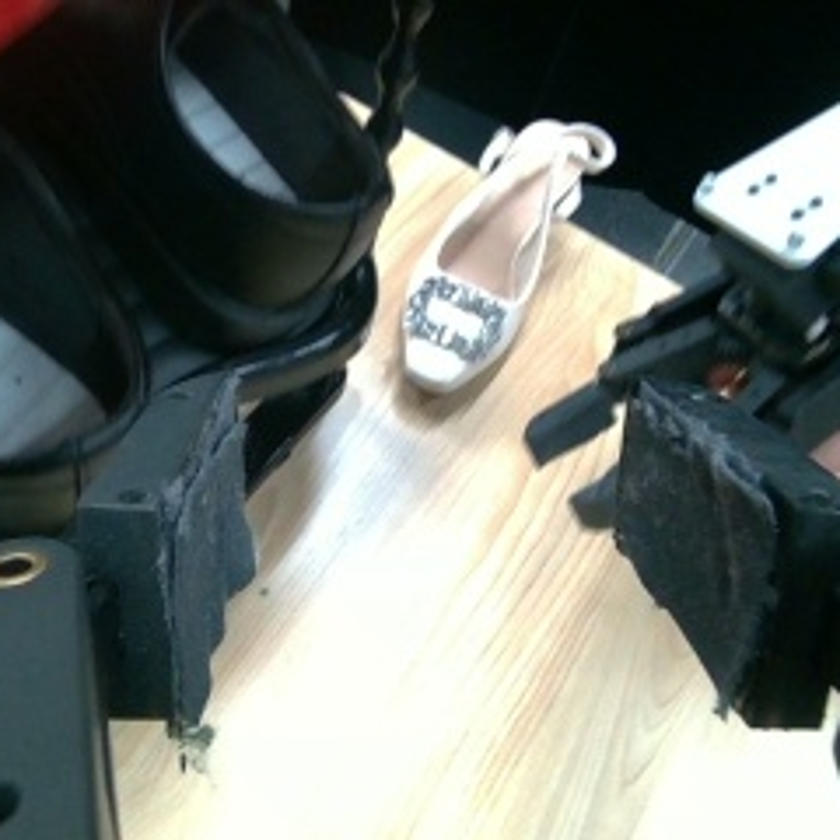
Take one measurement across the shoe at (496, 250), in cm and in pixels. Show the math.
True size ≈ 6.9 cm
Opposite edges: (447, 222), (538, 274)
Size in pixels = √((538 - 447)² + (274 - 222)²) = 105 px
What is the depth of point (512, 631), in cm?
39.0
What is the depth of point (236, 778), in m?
0.328
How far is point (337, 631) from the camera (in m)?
0.373
